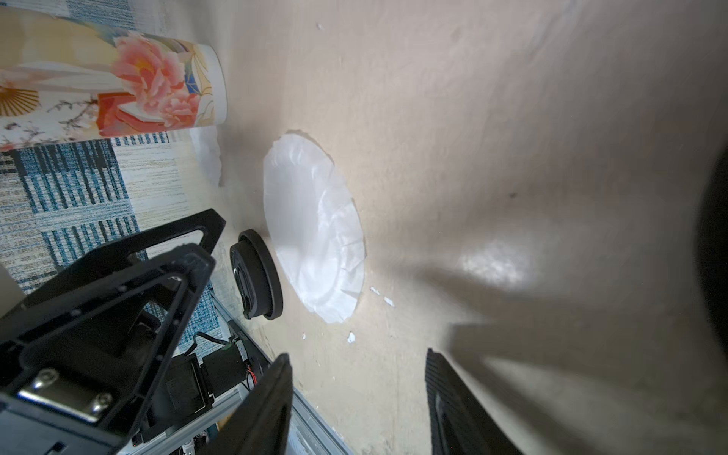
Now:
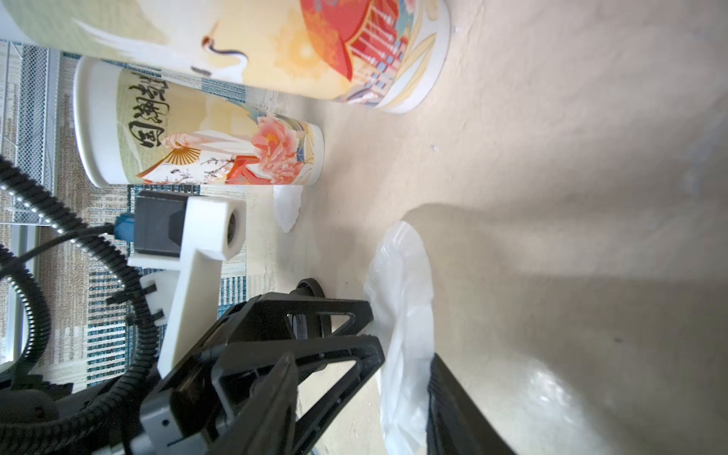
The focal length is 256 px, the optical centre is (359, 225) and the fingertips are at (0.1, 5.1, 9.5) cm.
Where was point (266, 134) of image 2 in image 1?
[133, 60]
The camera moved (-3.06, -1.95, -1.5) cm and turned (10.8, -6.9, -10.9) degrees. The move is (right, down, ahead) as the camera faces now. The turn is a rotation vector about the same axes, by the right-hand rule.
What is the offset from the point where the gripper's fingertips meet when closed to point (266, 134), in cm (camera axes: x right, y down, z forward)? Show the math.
In image 1: (133, 60)
Lens distortion: small, but non-square pixels can throw off triangulation
Depth ≈ 22.5 cm
Right of the camera ≈ -8.1 cm
Down from the camera ≈ -7.4 cm
From the fingertips = (right, down, depth) - fingertips = (-8.1, -7.4, 22.5) - (0.1, 5.1, 9.5) = (-8.2, -12.5, 13.0) cm
If I closed now, would that point be between the fingertips? no
